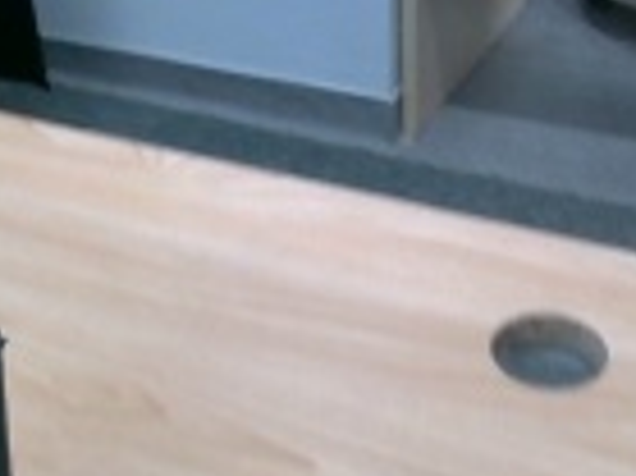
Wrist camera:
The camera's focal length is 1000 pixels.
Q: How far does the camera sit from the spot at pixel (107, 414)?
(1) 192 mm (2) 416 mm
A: (2)
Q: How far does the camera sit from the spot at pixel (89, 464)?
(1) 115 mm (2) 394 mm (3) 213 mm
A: (2)
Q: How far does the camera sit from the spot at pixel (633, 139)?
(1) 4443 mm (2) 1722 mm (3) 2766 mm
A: (2)
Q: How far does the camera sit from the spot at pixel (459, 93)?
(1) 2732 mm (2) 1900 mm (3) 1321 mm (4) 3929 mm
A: (2)
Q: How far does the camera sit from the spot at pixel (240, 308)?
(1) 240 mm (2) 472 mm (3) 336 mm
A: (2)
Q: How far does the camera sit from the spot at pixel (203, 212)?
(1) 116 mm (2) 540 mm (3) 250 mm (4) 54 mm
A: (2)
